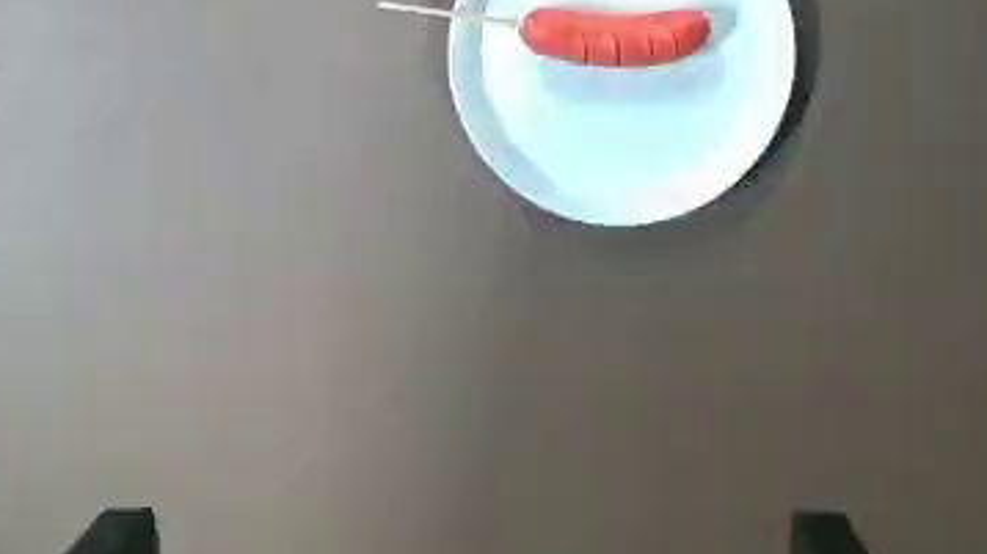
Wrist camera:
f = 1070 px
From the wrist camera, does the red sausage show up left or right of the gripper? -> right
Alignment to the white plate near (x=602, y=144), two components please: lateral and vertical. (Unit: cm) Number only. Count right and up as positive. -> +4.0, +0.6
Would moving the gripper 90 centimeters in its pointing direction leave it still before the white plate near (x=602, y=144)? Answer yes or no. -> No
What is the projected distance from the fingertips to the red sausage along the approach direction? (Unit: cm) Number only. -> 40.8
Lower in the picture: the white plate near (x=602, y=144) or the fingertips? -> The fingertips
